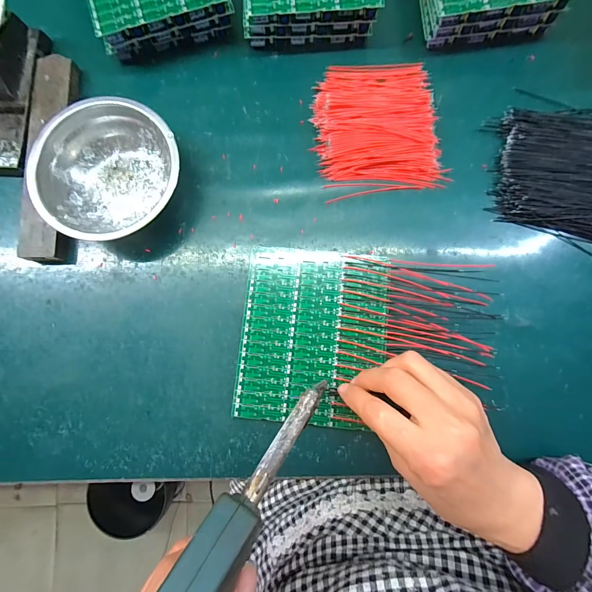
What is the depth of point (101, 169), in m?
0.26
